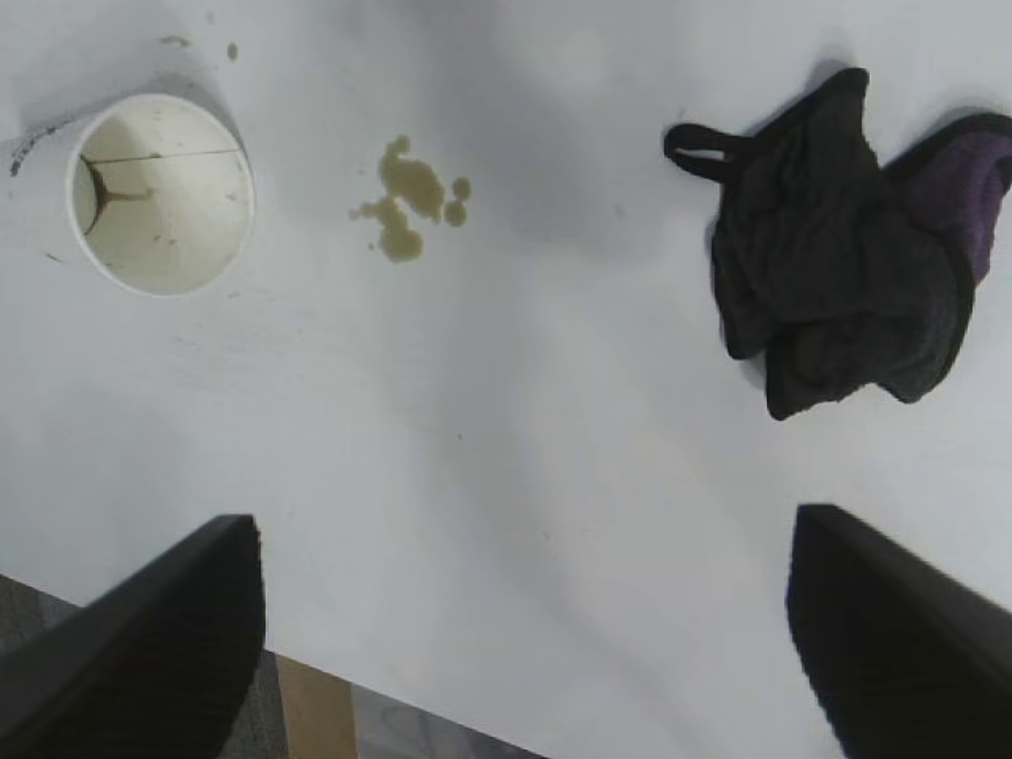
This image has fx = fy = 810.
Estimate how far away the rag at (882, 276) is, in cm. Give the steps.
Actual span ~ 10.4 cm
Edges: (821, 84), (921, 397)
Span in pixels = sqrt((921 - 821)**2 + (397 - 84)**2) = 329 px
Distance from the camera = focal length * actual span / span in pixels = 810 * 10.4 / 329 = 25.6 cm
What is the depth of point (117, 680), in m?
0.08
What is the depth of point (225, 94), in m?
0.37
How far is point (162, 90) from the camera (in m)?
0.39
